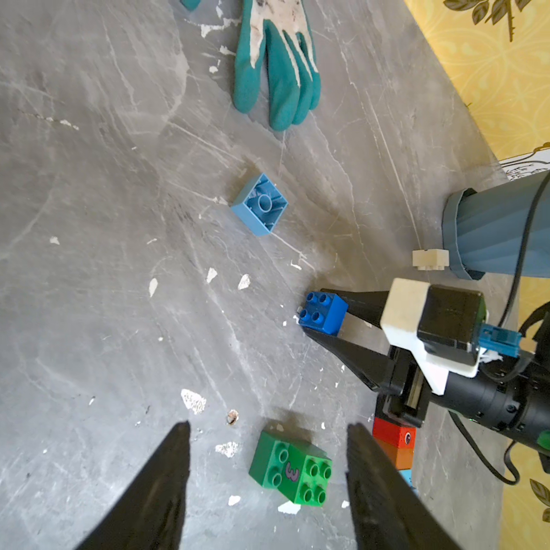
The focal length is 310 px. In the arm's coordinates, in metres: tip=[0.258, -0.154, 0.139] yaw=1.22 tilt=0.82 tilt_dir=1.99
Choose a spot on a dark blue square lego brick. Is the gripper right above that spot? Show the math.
Dark blue square lego brick: pixel (324, 312)
Spot straight below the gripper: (141, 361)
Offset right in the picture ≈ 0.141 m
Offset up in the picture ≈ 0.024 m
Picture right, in the arm's axes = (cos(yaw), sin(yaw)) = (cos(1.22), sin(1.22)) = (0.344, 0.939)
Picture up, in the arm's axes = (-sin(yaw), cos(yaw)) = (-0.939, 0.344)
Move = offset right × picture right + offset up × picture up = 0.141 × (0.344, 0.939) + 0.024 × (-0.939, 0.344) = (0.026, 0.141) m
Goal = tip + move = (0.258, -0.154) + (0.026, 0.141) = (0.284, -0.013) m
Distance to move = √(0.026² + 0.141²) = 0.143 m
Lined up (within 0.02 m)? 0.143 ≥ 0.02, so no
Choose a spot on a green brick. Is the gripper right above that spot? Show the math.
Green brick: pixel (272, 449)
Spot straight below the gripper: (141, 361)
Offset right in the picture ≈ 0.092 m
Offset up in the picture ≈ -0.072 m
Picture right, in the arm's axes = (cos(yaw), sin(yaw)) = (cos(1.22), sin(1.22)) = (0.344, 0.939)
Picture up, in the arm's axes = (-sin(yaw), cos(yaw)) = (-0.939, 0.344)
Move = offset right × picture right + offset up × picture up = 0.092 × (0.344, 0.939) + (-0.072) × (-0.939, 0.344) = (0.099, 0.062) m
Goal = tip + move = (0.258, -0.154) + (0.099, 0.062) = (0.357, -0.092) m
Distance to move = √(0.099² + 0.062²) = 0.117 m
Lined up (within 0.02 m)? 0.117 ≥ 0.02, so no
